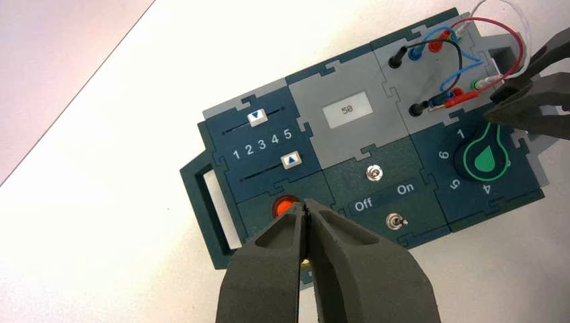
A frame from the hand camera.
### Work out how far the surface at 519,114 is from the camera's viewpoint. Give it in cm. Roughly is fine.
Maybe 25cm.

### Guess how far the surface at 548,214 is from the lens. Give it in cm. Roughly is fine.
Looks like 39cm.

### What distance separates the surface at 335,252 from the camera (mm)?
Looks like 86mm.

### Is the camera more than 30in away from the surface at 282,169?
no

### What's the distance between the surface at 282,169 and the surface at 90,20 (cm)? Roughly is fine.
I get 38cm.

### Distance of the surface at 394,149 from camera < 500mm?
yes

